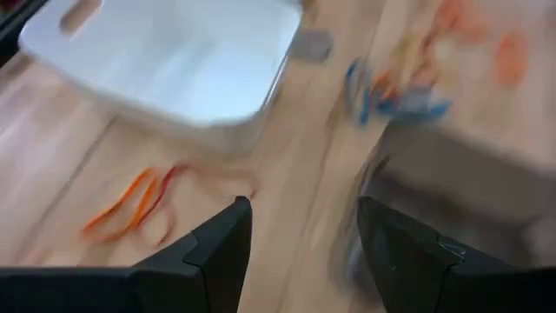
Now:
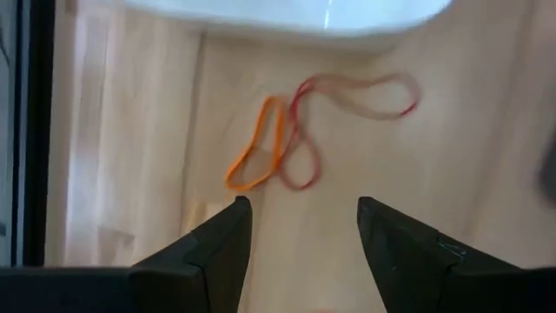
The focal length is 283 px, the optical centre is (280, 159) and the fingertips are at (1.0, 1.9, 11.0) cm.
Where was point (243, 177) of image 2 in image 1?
[103, 228]
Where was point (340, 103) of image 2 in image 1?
[201, 184]
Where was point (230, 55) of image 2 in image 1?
[129, 135]
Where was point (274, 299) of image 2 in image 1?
out of view
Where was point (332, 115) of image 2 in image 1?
[193, 192]
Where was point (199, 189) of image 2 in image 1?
[48, 236]
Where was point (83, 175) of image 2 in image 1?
out of view
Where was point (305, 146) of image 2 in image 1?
[164, 212]
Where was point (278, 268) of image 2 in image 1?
out of view
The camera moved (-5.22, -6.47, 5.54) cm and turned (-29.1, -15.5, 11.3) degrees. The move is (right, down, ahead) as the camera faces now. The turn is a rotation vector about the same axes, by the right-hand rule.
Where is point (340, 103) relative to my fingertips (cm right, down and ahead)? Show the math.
In image 1: (201, 184)
Lens distortion: small
With the camera's turn undone = (201, 184) rotated by (29.1, 15.5, -11.3) degrees = (269, 43)
Parallax in x = 269 - 340 = -71 px
Pixels from centre = 269 - 280 = -11 px
Depth = (focal length * move right - pixels from centre * move ahead) / parallax = (283 * (-5.22) - (-11) * 5.54) / (-71) = (-1477.26 - (-60.94)) / (-71) = -1416.32 / (-71) = 19.9 cm
Right of the camera = (x - centre x) * depth / focal length = (340 - 280) * 19.9 / 283 = 4.2 cm
Down from the camera = (y - centre y) * depth / focal length = (103 - 159) * 19.9 / 283 = -3.9 cm
From the fingertips = (right, down, depth) - fingertips = (4.2, -3.9, 19.9) - (1.0, 1.9, 11.0) = (3.2, -5.8, 8.9) cm
Would the fingertips close on that exact spot? no
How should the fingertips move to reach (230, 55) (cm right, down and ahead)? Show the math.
In image 1: (129, 135)
Lens distortion: small
With the camera's turn undone = (129, 135) rotated by (29.1, 15.5, -11.3) degrees = (186, 8)
Parallax in y = 8 - 55 = -47 px
Pixels from centre = 8 - 159 = -151 px
Depth = (focal length * move down - pixels from centre * move ahead) / parallax = (283 * (-6.47) - (-151) * 5.54) / (-47) = (-1831.01 - (-836.54)) / (-47) = -994.47 / (-47) = 21.2 cm
Right of the camera = (x - centre x) * depth / focal length = (230 - 280) * 21.2 / 283 = -3.7 cm
Down from the camera = (y - centre y) * depth / focal length = (55 - 159) * 21.2 / 283 = -7.8 cm
From the fingertips = (right, down, depth) - fingertips = (-3.7, -7.8, 21.2) - (1.0, 1.9, 11.0) = (-4.7, -9.7, 10.2) cm
Would the fingertips close on that exact spot? no
